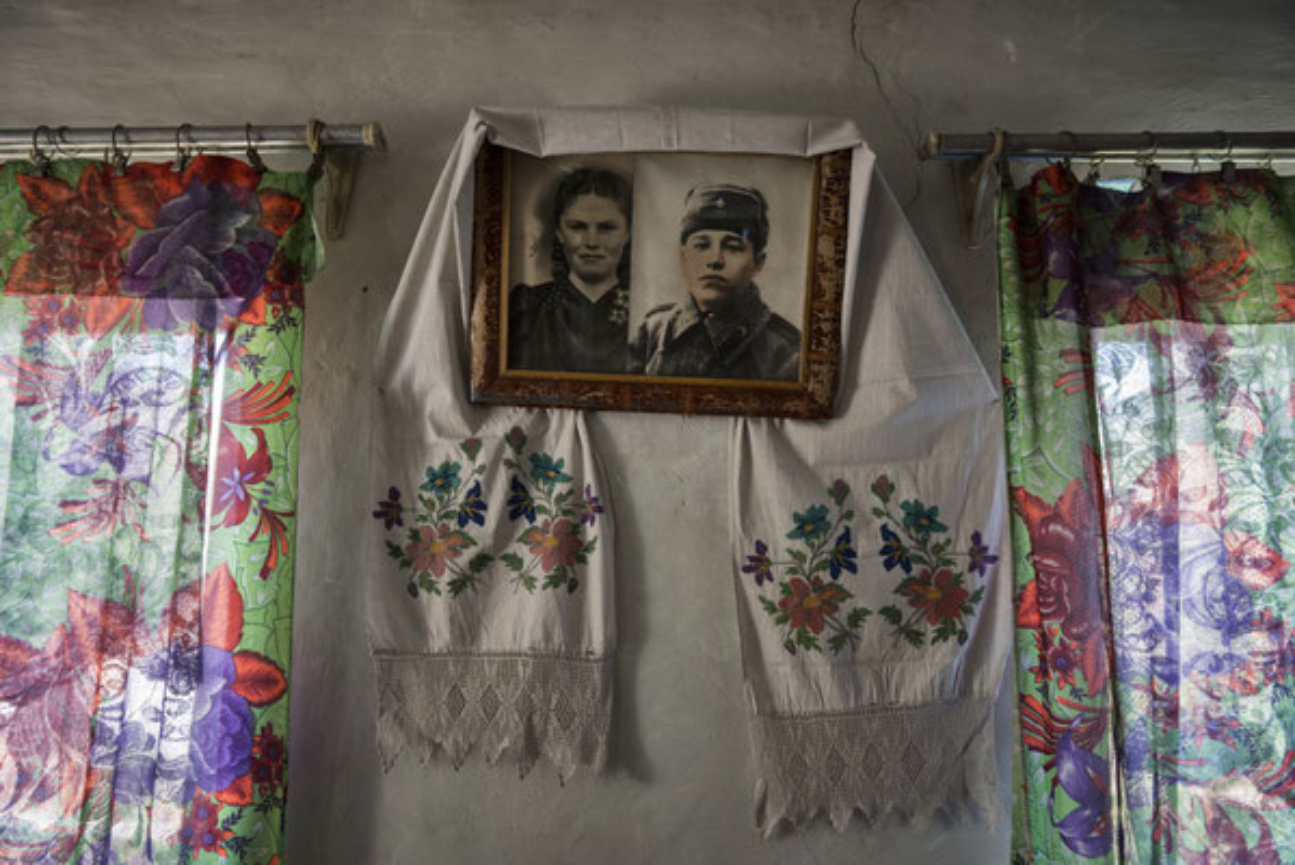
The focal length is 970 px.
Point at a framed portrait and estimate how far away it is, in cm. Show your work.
Location: (658, 280)
Edges: (472, 280), (844, 280)
Size in pixels = 844 - 472 = 372 px
Actual size: about 54.4 cm
Depth = focal length * actual size / size in pixels = 970 * 54.4 / 372 = 141.8 cm
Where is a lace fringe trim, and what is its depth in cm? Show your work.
Location: (876, 764)
Edges: (757, 777), (993, 755)
Size in pixels = sqrt((993 - 757)^2 + (777 - 755)^2) = 237 px
Actual size: about 33.6 cm
Depth = focal length * actual size / size in pixels = 970 * 33.6 / 237 = 137.5 cm
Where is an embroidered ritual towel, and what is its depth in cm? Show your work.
Location: (481, 539)
Edges: (468, 124), (519, 766)
Size in pixels = sqrt((519 - 468)^2 + (766 - 124)^2) = 644 px
Actual size: about 92.8 cm
Depth = focal length * actual size / size in pixels = 970 * 92.8 / 644 = 139.8 cm
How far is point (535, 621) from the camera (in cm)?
138.0
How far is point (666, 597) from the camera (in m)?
1.446
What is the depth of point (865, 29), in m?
1.540
